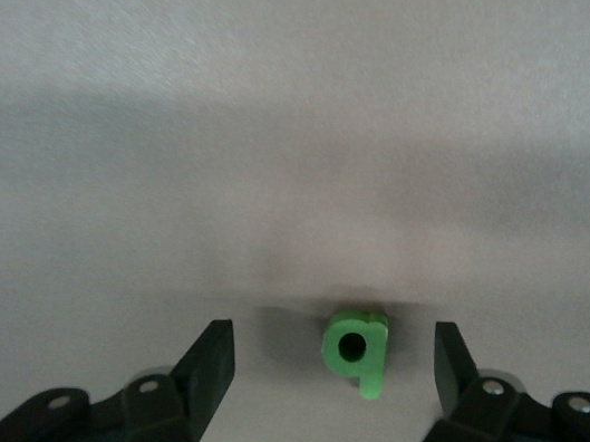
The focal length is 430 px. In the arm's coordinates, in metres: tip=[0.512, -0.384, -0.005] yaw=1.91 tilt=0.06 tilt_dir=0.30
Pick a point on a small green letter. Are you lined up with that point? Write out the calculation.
Small green letter: pixel (355, 335)
Going straight down, the gripper lands at: (333, 353)
Error right in the image ≈ 0.008 m
Error up in the image ≈ 0.007 m
Image right, in the arm's axes = (cos(yaw), sin(yaw)) = (cos(1.91), sin(1.91)) = (-0.333, 0.943)
Image up, in the arm's axes = (-sin(yaw), cos(yaw)) = (-0.943, -0.333)
Move = error right × image right + error up × image up = 0.008 × (-0.333, 0.943) + 0.007 × (-0.943, -0.333) = (-0.009, 0.005) m
New position = tip + move = (0.512, -0.384) + (-0.009, 0.005) = (0.503, -0.379) m
Distance to move = √((-0.009)² + 0.005²) = 0.010 m
Lined up (within 0.02 m)? 0.010 < 0.02, so yes
